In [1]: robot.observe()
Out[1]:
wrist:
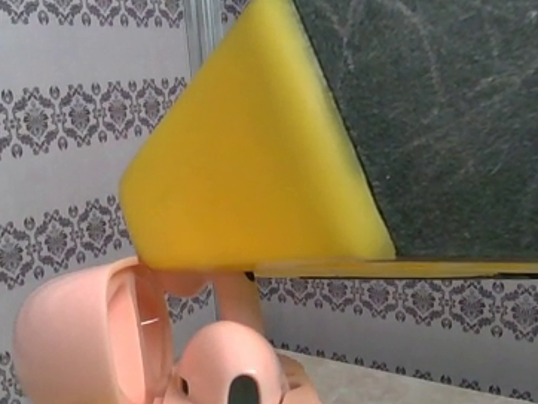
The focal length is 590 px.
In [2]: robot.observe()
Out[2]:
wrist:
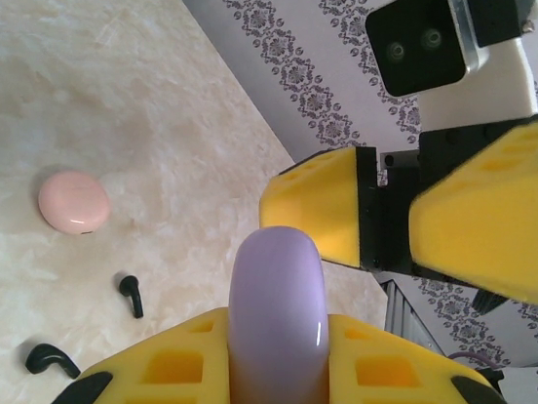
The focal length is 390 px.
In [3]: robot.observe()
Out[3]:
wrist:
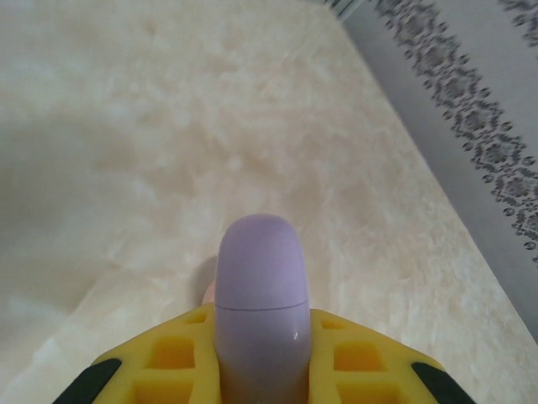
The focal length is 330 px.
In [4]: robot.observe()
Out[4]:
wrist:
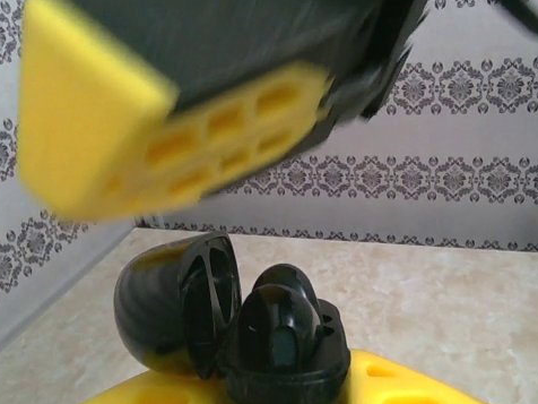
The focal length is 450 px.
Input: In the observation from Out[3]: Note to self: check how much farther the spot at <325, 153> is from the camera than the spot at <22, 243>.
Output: 18.9 cm
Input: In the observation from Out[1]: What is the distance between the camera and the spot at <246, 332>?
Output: 7.7 cm
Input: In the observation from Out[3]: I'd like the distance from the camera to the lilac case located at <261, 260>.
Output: 6.7 cm
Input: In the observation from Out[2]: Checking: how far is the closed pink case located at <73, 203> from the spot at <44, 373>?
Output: 11.0 cm
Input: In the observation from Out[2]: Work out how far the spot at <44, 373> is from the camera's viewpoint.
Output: 22.9 cm
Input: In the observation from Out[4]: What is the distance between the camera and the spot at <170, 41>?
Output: 7.5 cm
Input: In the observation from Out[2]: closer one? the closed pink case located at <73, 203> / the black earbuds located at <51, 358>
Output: The black earbuds
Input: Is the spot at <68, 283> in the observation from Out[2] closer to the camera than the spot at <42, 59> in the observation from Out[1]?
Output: Yes
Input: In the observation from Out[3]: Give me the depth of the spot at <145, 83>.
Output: 24.0 cm
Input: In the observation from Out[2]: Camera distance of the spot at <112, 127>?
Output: 36.9 cm
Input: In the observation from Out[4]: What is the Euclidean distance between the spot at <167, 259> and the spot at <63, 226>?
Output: 66.9 cm
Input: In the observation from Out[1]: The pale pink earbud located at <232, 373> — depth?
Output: 7.1 cm
